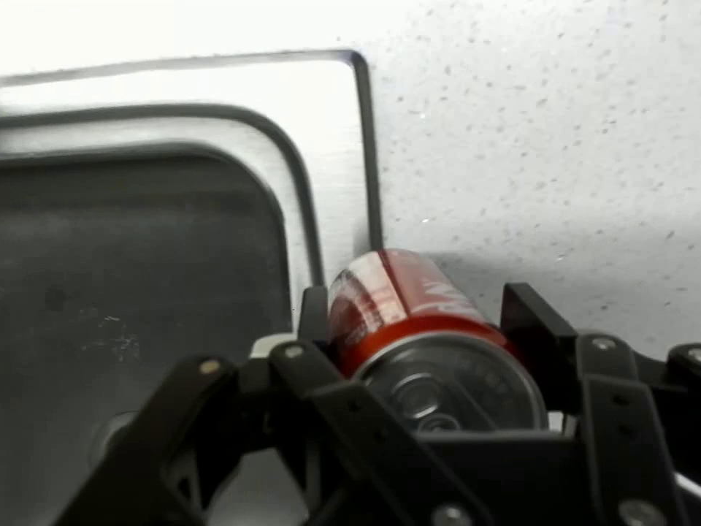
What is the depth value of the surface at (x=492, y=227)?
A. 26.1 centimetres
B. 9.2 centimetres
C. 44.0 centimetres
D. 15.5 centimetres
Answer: A
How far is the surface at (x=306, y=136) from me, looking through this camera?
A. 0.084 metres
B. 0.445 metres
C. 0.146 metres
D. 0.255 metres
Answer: D
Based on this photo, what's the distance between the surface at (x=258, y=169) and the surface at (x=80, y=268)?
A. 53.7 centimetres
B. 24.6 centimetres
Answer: B
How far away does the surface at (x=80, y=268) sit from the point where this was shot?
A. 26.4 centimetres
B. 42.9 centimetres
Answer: B
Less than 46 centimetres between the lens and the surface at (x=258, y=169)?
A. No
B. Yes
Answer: B
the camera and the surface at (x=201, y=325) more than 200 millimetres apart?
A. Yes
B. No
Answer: A
